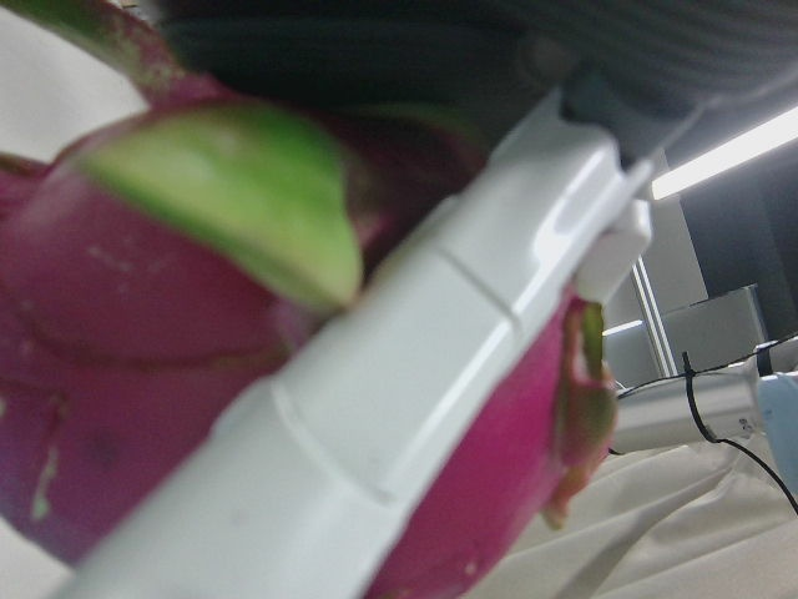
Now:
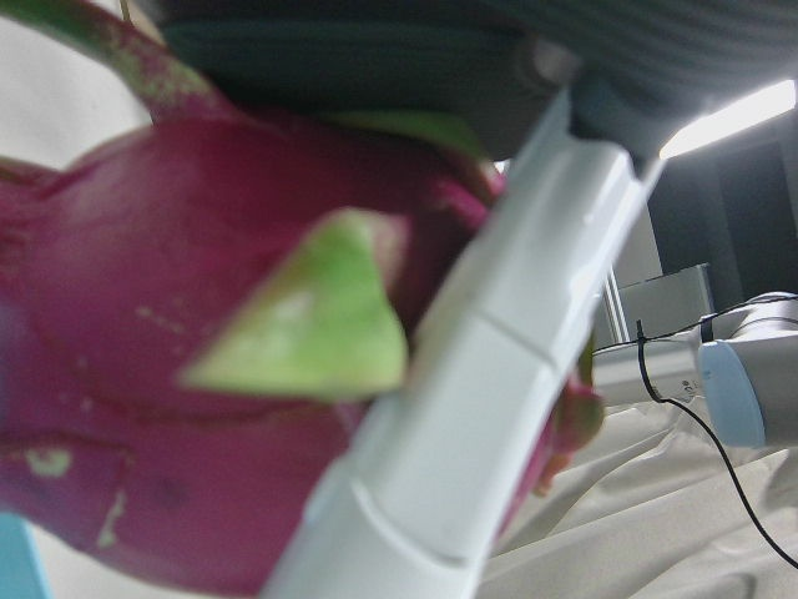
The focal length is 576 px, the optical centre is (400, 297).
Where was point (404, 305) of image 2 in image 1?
moved
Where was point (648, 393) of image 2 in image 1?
[701, 433]
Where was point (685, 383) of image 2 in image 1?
[742, 422]
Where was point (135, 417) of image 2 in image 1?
moved
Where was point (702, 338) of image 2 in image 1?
[759, 371]
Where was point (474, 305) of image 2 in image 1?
moved
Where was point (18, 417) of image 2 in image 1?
out of view
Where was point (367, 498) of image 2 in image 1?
moved
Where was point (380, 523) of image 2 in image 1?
moved
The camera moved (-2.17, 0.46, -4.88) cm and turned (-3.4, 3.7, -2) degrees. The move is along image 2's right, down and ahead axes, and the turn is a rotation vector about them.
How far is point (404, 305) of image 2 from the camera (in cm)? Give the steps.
In image 1: it moved, so can't triangulate
Estimated depth ≈ 7.8 cm
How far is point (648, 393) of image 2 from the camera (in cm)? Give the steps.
In image 1: (701, 433)
Lens distortion: small
Without the rotation = (701, 433) rotated by (3.4, -3.7, 2) degrees = (648, 403)
Shift in y = 403 - 393 = 10 px
Pixels from centre = 403 - 297 = 106 px
Depth = (focal length × move down - pixels from centre × move ahead) / shift = (576 × 0.46 - 106 × (-4.88)) / 10 = (264.96 - (-517.28)) / 10 = 782.24 / 10 = 78.2 cm
